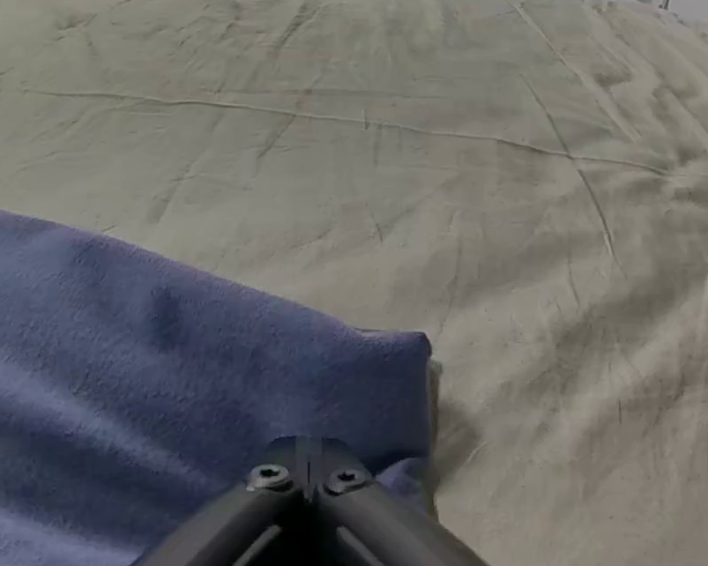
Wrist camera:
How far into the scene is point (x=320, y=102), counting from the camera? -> roughly 0.29 metres
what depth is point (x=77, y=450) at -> roughly 0.11 metres
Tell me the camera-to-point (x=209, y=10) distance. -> roughly 0.44 metres
